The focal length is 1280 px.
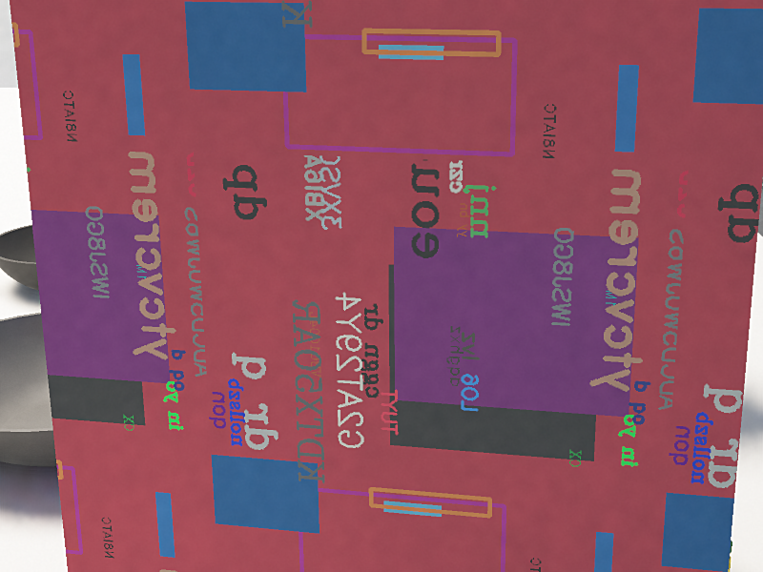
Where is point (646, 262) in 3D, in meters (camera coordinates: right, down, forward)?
(0.076, -0.007, 0.367)

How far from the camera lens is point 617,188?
362mm

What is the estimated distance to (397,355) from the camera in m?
0.392

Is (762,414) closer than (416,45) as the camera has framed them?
No

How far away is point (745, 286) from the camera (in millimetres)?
363

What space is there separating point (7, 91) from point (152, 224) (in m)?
1.374

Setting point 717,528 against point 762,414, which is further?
point 762,414

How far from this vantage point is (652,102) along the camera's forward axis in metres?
0.352

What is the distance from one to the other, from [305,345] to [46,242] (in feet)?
0.290

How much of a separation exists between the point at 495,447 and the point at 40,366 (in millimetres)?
415

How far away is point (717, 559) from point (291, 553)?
0.136 m

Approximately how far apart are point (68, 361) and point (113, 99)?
0.089m

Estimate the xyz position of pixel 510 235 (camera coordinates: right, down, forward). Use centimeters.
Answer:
(3.8, -1.5, 37.3)

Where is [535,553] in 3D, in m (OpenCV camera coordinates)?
(0.048, 0.084, 0.404)

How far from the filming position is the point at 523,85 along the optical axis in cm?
35.8

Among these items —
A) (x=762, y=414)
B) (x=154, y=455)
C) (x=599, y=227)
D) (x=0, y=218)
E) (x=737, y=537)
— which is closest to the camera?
(x=599, y=227)

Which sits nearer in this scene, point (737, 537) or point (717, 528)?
point (717, 528)

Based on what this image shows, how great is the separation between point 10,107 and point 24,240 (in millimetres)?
680

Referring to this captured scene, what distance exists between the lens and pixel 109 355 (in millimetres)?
412

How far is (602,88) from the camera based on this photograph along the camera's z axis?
354mm

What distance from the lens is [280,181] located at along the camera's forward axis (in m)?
0.381

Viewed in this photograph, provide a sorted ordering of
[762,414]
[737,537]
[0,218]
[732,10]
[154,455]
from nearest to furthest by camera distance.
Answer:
[732,10]
[154,455]
[737,537]
[762,414]
[0,218]

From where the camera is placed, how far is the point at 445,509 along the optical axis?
1.330 ft
